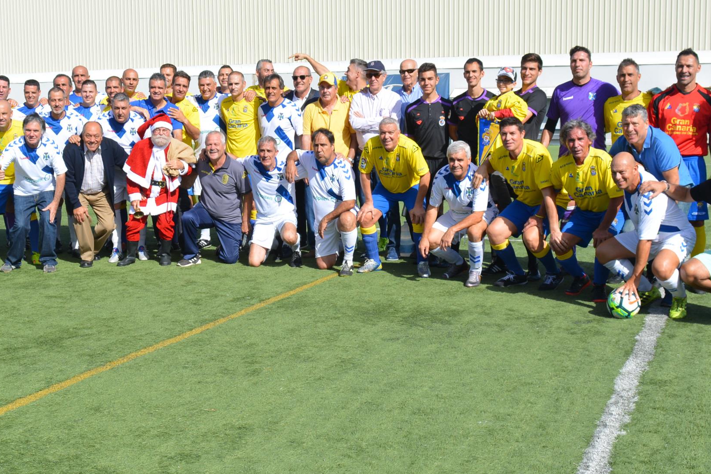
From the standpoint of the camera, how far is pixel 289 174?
30.8 ft

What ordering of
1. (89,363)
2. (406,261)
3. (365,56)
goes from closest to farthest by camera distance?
(89,363)
(406,261)
(365,56)

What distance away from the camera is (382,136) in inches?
359

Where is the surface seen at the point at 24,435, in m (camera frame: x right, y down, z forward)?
(-1.68, 1.01, 4.72)

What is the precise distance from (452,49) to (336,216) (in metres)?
23.1

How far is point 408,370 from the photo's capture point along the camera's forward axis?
5.91 meters

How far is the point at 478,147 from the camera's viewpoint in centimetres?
961

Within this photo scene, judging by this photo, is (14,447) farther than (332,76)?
No

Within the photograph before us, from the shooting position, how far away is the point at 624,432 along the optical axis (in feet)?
16.2

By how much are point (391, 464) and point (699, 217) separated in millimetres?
4123

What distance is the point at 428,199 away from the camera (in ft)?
29.9

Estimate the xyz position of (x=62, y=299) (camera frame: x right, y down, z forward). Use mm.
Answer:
(-2461, 527, 7882)

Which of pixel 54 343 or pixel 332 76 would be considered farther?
pixel 332 76

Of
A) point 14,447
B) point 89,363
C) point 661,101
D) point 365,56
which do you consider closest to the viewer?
point 14,447

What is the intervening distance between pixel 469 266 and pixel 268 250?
207cm

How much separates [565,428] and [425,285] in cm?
357

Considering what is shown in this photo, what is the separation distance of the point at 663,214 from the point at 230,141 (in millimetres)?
4610

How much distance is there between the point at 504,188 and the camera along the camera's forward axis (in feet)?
28.7

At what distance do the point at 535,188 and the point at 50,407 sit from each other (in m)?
4.78

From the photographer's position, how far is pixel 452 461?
449cm

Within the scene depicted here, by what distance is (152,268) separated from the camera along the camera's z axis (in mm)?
9334

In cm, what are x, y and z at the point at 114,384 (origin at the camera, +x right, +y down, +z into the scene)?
(-142, 87, 556)

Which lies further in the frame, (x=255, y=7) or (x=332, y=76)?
(x=255, y=7)
